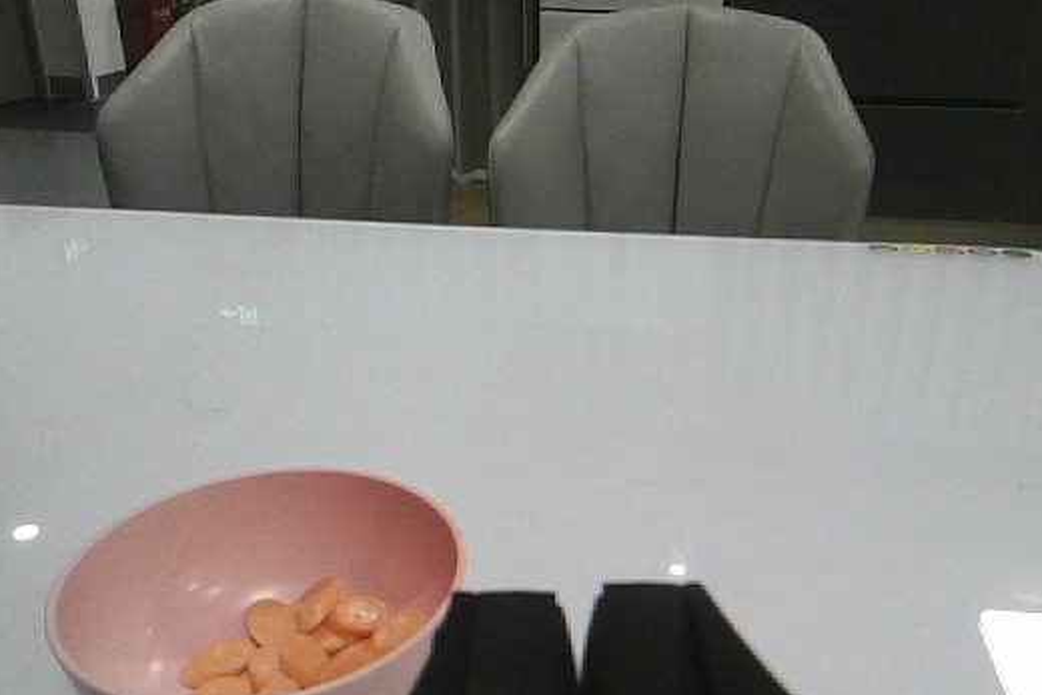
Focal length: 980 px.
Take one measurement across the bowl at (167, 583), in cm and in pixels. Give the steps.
True size ≈ 12.5 cm
Edges: (67, 673), (461, 574)
Size in the image = √((461 − 67)² + (673 − 574)²) = 406 px
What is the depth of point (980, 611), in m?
0.413
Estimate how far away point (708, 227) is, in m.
1.274
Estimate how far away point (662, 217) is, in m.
1.293
